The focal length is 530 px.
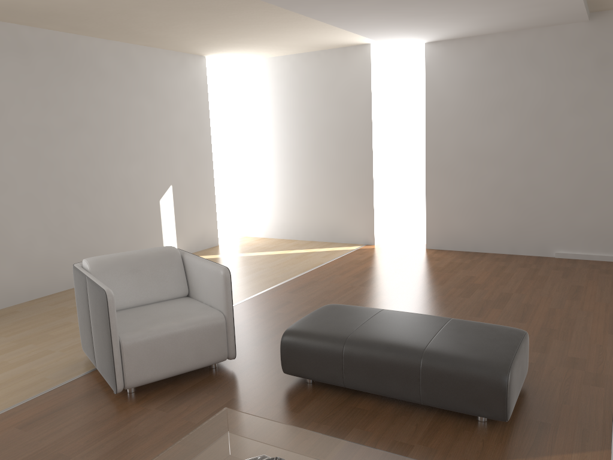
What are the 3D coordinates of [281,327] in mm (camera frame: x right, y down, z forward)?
(-192, 757, 4106)

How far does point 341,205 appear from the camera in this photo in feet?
23.8

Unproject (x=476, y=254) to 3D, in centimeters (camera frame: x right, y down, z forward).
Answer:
(201, 29, 630)

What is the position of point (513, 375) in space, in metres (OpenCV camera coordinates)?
(1.00, 0.70, 2.55)

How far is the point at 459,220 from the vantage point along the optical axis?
6489 mm

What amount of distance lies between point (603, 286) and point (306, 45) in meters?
4.32

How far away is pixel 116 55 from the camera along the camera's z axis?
5892 mm

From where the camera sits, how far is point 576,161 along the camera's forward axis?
5.74 meters

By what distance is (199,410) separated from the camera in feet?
9.46

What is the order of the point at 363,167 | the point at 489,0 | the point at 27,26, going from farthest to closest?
the point at 363,167 → the point at 27,26 → the point at 489,0

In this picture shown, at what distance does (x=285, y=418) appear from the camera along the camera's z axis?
2757 millimetres

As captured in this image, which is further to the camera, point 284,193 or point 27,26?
point 284,193

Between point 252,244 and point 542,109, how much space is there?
4077 millimetres

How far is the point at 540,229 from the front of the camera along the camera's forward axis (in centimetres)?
604

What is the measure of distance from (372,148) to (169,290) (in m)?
3.99

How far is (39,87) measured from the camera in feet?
16.8

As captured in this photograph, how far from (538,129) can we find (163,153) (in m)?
4.39

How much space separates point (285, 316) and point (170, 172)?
10.3ft

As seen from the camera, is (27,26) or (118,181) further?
(118,181)

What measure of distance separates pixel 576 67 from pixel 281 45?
11.0 feet

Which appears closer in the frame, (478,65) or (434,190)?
(478,65)

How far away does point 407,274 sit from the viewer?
5.53 m

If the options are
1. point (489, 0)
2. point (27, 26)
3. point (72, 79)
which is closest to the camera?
point (489, 0)
